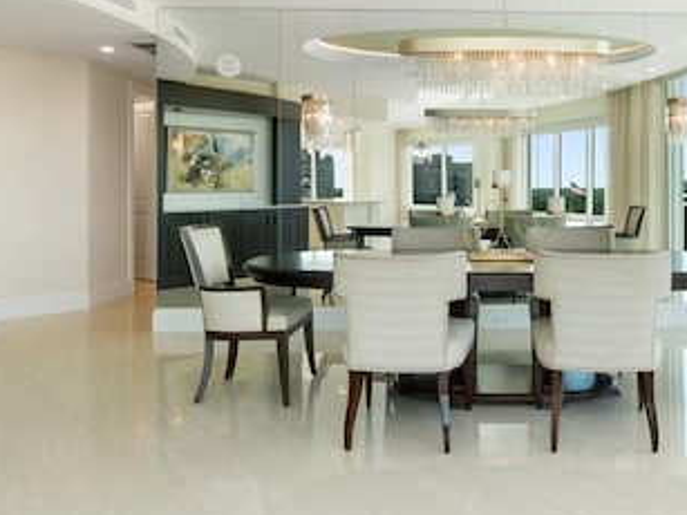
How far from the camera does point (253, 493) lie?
3.09 metres

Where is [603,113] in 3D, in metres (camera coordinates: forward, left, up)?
(7.11, -2.60, 1.45)

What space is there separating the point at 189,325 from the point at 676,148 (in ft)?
16.6

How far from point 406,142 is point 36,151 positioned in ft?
11.9

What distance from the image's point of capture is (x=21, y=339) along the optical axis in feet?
21.5

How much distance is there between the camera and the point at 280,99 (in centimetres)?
667

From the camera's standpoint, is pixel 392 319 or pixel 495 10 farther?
pixel 495 10

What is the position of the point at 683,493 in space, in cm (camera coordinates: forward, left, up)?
(276, -131, -91)

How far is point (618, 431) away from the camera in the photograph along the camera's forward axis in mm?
3543

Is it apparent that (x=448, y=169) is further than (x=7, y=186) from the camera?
No

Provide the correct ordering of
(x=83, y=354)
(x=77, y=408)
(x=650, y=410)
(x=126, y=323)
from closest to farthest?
(x=650, y=410) → (x=77, y=408) → (x=83, y=354) → (x=126, y=323)

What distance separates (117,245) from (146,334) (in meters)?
2.40

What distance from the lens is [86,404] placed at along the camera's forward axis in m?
4.51

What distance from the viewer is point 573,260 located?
127 inches

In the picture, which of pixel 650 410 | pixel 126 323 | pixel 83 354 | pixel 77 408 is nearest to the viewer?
pixel 650 410

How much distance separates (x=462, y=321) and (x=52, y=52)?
215 inches

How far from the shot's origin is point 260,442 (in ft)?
12.2

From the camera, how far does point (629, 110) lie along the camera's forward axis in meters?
7.38

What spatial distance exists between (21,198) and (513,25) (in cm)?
490

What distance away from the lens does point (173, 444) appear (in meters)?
3.74

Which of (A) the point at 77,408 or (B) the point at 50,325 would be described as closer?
(A) the point at 77,408

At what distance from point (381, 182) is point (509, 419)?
322 centimetres

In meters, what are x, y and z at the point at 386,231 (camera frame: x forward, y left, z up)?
(6.47, -0.38, 0.23)
